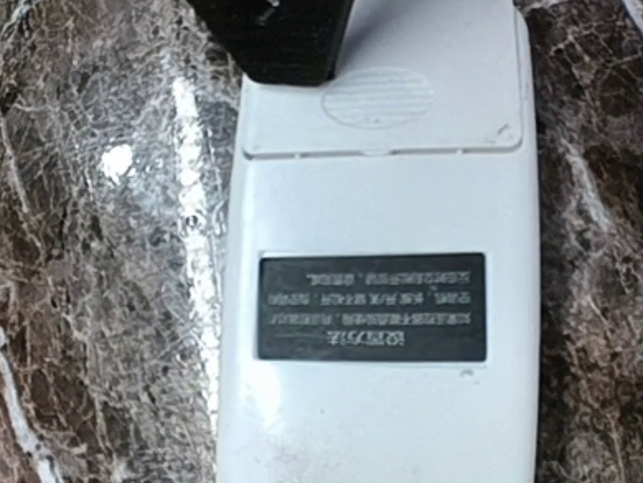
1. If you stretched a string from the battery cover located at 383,109 straight to the point at 83,170, how long would it be? Answer in a sentence.
The direct distance between the battery cover located at 383,109 and the point at 83,170 works out to 7.4 cm.
2. Along the viewing direction, how far away is the point at 515,196? Answer in a sentence.
The distance between the lens and the point at 515,196 is 8.7 cm.
3. Determine whether the point at 297,190 is positioned farther from the camera than the point at 201,276. Write 1 for yes and 0 for no.
0
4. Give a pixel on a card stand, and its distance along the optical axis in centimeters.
No card stand in view, so I can't say.
